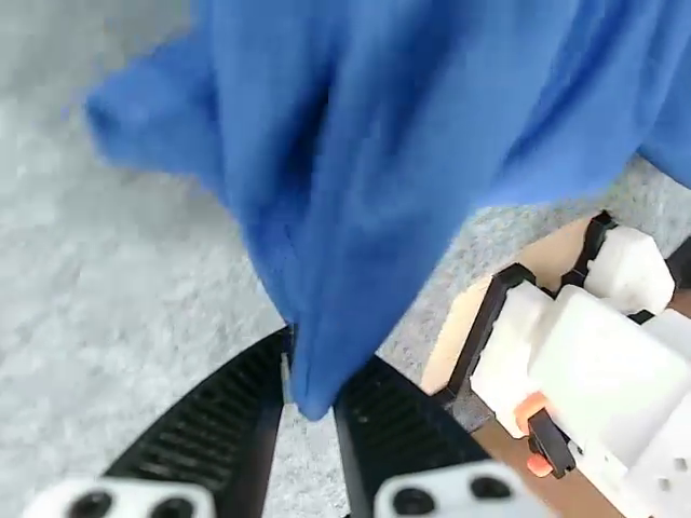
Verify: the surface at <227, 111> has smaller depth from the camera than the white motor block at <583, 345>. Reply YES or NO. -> YES.
